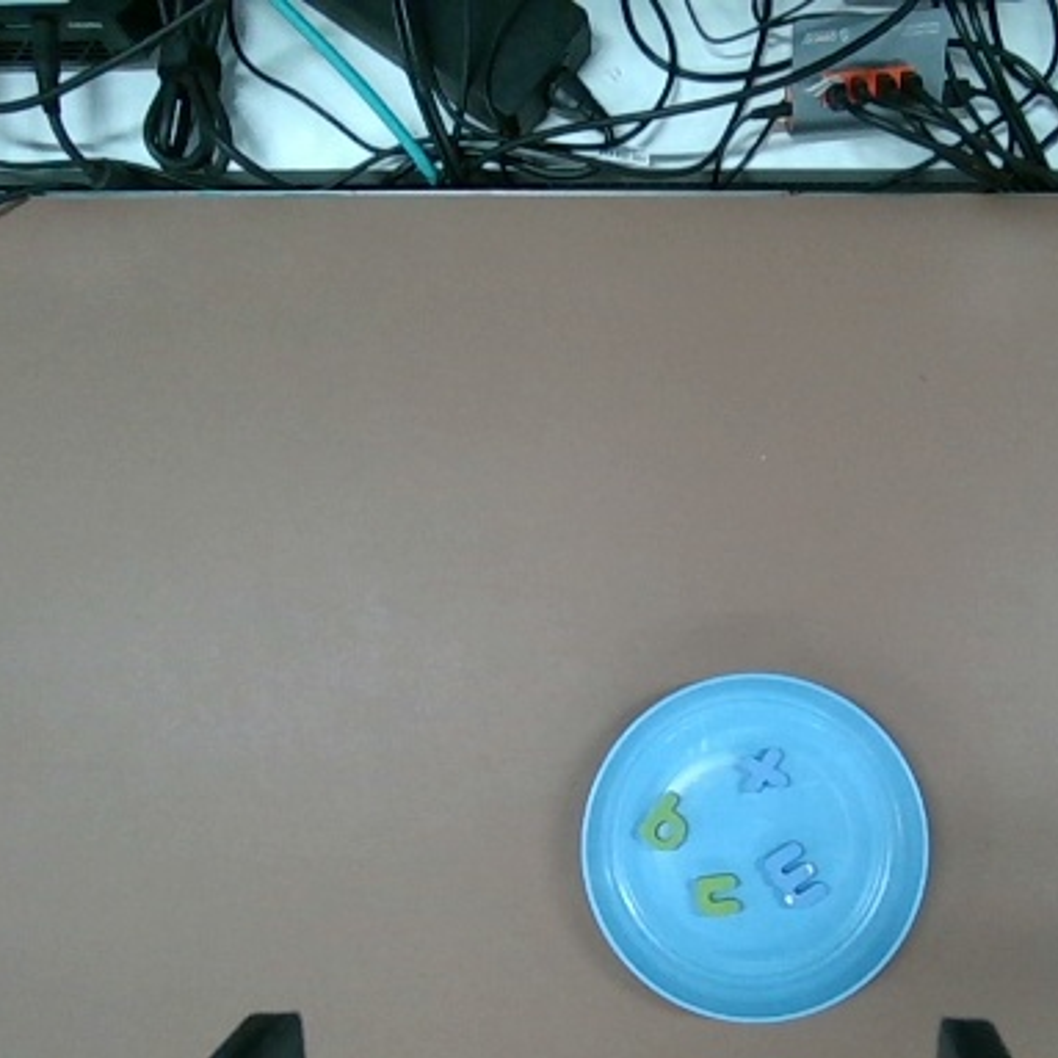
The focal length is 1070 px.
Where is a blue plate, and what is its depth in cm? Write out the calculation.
Position in the image: (755, 854)
Opposite edges: (755, 675), (755, 1020)
Size in the image = 1020 − 675 = 345 px
Real size ≈ 19.8 cm
Depth = focal length × real size / size in the image = 1070 × 19.8 / 345 = 61.4 cm
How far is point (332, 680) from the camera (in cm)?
64.2
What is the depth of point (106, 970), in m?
0.629
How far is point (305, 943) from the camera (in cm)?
63.2
